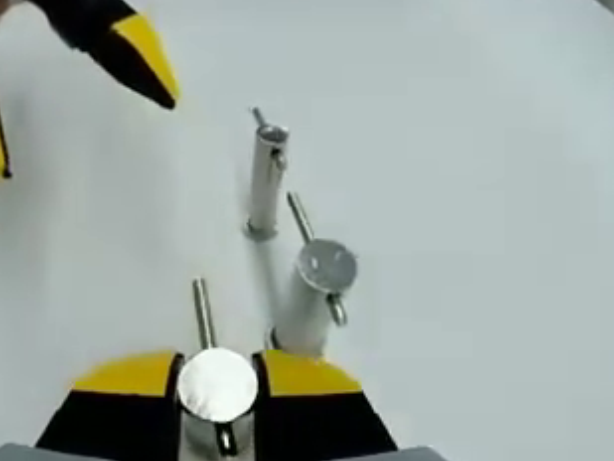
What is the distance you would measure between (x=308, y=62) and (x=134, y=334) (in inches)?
9.73

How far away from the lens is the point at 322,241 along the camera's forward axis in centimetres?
13.5

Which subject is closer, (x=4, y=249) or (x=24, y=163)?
(x=4, y=249)

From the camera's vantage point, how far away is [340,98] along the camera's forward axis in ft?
0.959

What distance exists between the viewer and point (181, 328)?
173 millimetres

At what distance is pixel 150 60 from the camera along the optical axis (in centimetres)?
16.0

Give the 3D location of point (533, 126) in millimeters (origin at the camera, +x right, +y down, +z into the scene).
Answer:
(199, -78, 317)

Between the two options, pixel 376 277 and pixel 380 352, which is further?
pixel 376 277

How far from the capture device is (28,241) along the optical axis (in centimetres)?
18.0

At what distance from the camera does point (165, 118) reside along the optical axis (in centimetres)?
25.2

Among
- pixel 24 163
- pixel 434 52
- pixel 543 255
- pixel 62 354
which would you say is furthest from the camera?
pixel 434 52

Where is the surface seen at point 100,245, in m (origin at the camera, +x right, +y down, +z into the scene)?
(-0.100, 0.009, 0.189)

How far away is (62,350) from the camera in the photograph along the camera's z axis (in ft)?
0.502

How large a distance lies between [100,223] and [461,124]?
0.257m

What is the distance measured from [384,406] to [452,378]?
3.6 centimetres

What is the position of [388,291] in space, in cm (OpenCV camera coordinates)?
(4.0, 3.0, 20.2)

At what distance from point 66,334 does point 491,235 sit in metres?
0.229

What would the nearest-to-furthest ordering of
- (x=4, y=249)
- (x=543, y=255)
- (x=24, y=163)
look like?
(x=4, y=249) → (x=24, y=163) → (x=543, y=255)

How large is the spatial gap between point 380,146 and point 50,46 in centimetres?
29.0

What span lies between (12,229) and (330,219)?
0.557 feet

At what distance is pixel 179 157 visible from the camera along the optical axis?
23.3 centimetres

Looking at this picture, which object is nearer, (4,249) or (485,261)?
(4,249)

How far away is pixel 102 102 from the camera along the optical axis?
0.832ft
